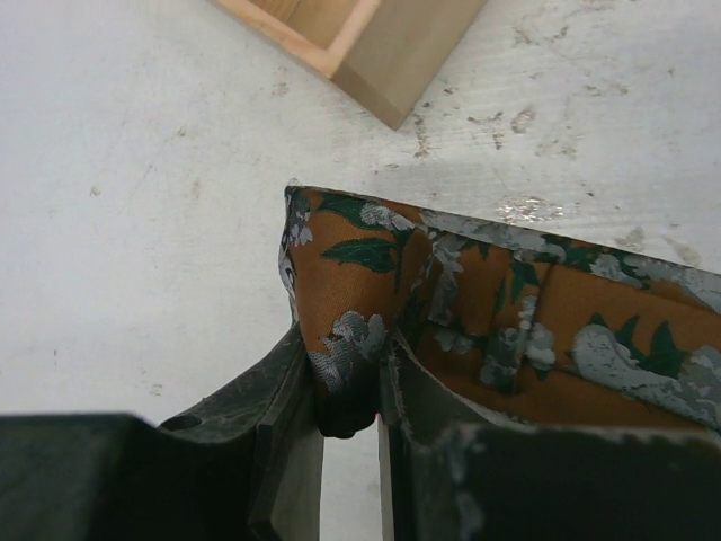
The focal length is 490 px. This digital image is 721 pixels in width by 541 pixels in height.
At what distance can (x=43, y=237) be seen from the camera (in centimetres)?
30.1

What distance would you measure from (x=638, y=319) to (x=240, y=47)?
8.24 inches

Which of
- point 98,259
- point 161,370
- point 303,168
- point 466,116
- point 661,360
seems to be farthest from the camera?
point 98,259

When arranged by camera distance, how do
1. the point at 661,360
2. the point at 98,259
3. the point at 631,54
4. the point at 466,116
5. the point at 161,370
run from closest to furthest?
the point at 661,360 < the point at 631,54 < the point at 466,116 < the point at 161,370 < the point at 98,259

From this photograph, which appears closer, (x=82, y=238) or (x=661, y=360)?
(x=661, y=360)

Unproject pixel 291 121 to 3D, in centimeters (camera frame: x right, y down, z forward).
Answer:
(-3.1, -6.7, 22.1)

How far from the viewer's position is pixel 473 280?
0.166m

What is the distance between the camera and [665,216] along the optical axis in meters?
0.153

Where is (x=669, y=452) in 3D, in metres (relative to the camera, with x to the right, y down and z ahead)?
(0.021, 0.012, 0.032)

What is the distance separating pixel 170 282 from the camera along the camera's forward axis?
0.817 feet

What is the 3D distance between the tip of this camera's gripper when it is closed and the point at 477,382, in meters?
0.047

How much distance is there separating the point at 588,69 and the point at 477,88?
0.126ft

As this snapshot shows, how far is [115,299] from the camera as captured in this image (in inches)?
10.51

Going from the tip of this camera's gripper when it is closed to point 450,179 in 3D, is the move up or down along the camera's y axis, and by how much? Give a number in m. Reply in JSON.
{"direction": "up", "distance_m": 0.053}

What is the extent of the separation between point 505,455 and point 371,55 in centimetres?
14.9

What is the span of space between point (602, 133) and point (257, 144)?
14.6 cm

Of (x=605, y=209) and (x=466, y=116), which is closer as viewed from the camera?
(x=605, y=209)

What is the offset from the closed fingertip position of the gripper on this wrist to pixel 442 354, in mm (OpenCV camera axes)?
(31, 10, 17)

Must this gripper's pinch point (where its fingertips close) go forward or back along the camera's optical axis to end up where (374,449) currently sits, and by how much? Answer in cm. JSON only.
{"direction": "back", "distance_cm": 10.9}

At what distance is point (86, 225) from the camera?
282 millimetres

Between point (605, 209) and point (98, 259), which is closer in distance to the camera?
point (605, 209)

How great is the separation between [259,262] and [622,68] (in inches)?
6.33

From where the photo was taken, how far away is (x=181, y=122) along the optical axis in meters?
0.253

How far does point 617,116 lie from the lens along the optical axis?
16.1 centimetres

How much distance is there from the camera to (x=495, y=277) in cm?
16.3

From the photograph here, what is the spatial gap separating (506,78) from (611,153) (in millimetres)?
47

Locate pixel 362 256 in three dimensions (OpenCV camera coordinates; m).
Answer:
(0.000, -0.003, 0.109)
